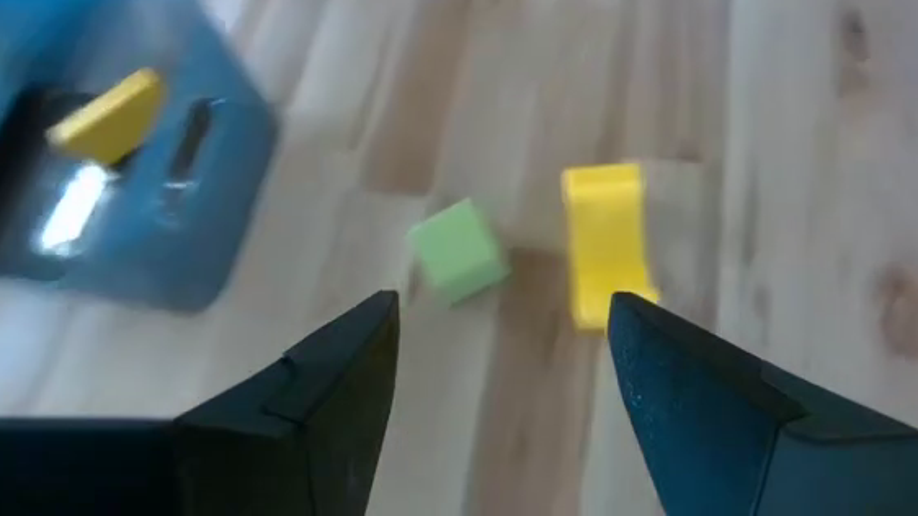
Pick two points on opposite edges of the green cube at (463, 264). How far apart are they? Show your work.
Actual size ~ 3.8 cm
Endpoints: (436, 215), (478, 292)
Size in the image = sqrt((478 - 436)**2 + (292 - 215)**2) = 88 px
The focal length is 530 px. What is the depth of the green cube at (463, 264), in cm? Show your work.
Distance = focal length * actual size / size in the image = 530 * 3.8 / 88 = 22.9 cm
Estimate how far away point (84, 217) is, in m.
0.300
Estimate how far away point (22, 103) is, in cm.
32.8
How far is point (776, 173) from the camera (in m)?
0.227
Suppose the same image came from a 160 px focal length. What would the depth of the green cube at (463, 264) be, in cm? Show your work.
Distance = focal length * actual size / size in the image = 160 * 3.8 / 88 = 6.9 cm
